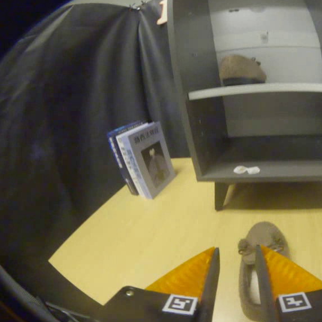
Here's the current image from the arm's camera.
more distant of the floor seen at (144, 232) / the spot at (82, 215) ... The spot at (82, 215)
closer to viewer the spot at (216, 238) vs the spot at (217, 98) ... The spot at (216, 238)
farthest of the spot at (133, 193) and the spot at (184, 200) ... The spot at (133, 193)
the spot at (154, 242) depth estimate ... 43 centimeters
